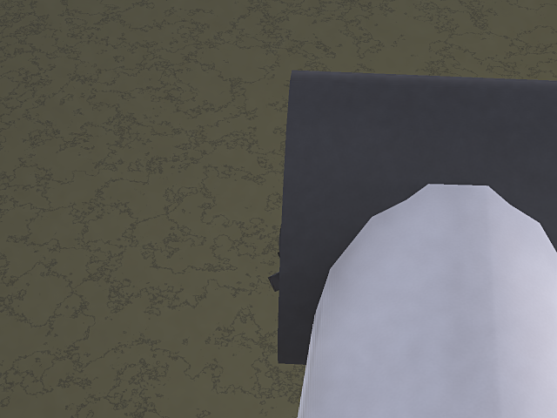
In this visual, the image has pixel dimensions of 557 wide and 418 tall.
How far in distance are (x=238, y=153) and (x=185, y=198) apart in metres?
0.175

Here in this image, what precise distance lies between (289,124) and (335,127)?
15 mm

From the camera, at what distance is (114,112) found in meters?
2.128

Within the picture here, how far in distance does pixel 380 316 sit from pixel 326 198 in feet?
0.179

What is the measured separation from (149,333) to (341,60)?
0.914 m

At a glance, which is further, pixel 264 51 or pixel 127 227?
pixel 264 51

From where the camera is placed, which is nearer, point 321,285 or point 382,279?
point 382,279

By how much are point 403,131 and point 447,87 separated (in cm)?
3.0

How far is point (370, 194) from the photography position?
1.003 ft

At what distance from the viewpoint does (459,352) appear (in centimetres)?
24.5

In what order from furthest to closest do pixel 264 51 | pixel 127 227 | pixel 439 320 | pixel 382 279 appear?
1. pixel 264 51
2. pixel 127 227
3. pixel 382 279
4. pixel 439 320

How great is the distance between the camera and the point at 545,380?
0.804 feet

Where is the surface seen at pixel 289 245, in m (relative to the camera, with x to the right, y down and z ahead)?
(0.003, 0.011, 0.307)

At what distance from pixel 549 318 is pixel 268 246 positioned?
1563mm

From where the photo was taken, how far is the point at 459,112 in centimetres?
32.1

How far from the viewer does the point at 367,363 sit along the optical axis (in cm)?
25.0

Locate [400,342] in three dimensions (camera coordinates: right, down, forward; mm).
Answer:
(32, 35, 251)

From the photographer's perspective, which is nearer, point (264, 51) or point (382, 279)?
point (382, 279)

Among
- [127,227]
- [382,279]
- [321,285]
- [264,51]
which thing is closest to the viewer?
[382,279]

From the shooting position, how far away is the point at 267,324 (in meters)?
1.686

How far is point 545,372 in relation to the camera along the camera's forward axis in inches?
9.75

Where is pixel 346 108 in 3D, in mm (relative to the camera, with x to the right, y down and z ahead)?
(23, -33, 322)

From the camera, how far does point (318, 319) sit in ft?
0.978
